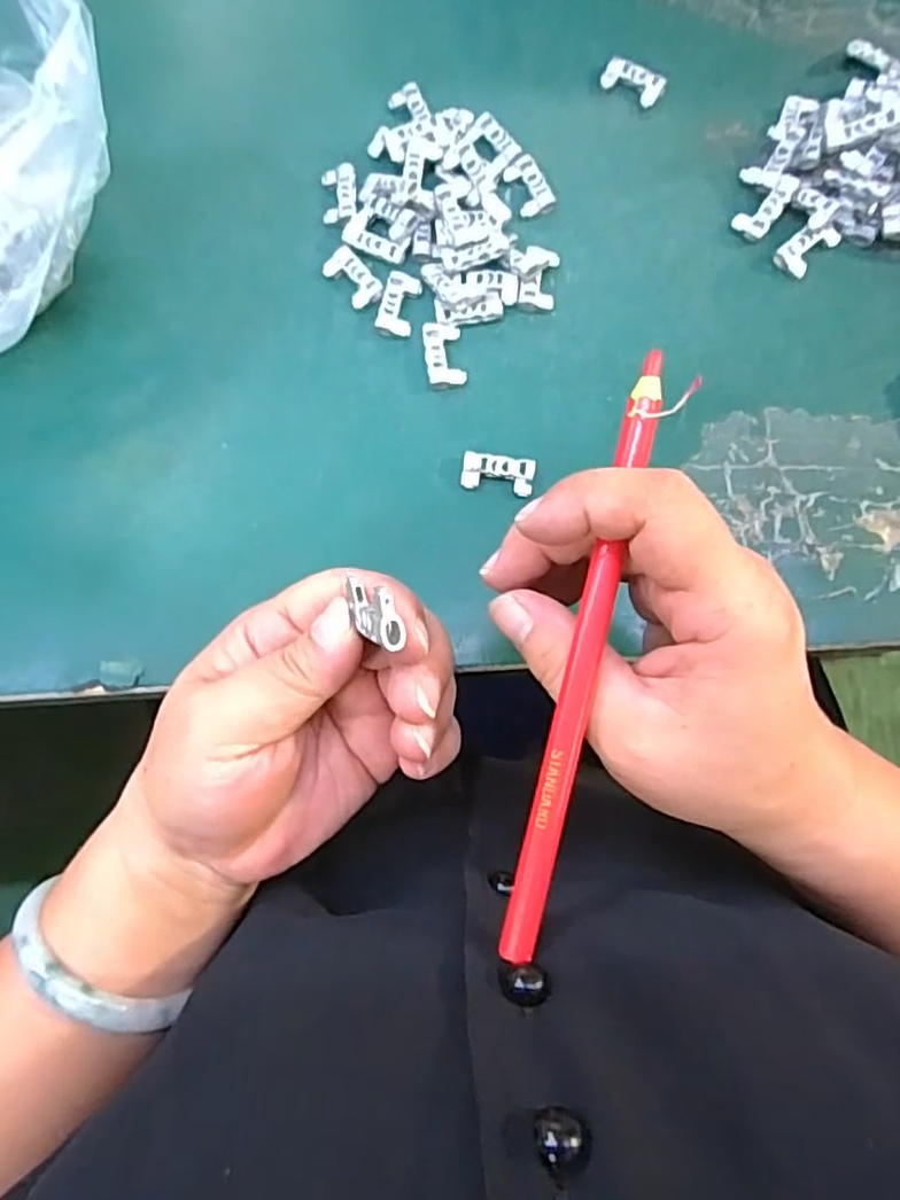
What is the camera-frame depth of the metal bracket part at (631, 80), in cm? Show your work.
Edge pixels: (603, 68), (662, 96)
Physical size across the view ≈ 3.2 cm
Size in the image = √((662 − 603)² + (96 − 68)²) = 65 px
Focal length ≈ 720 px
Depth = focal length × physical size ÷ size in the image = 720 × 3.2 ÷ 65 = 35.4 cm
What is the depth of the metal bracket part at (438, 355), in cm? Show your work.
Edge pixels: (438, 322), (449, 387)
Physical size across the view ≈ 3.0 cm
Size in the image = √((449 − 438)² + (387 − 322)²) = 66 px
Depth = focal length × physical size ÷ size in the image = 720 × 3.0 ÷ 66 = 32.7 cm
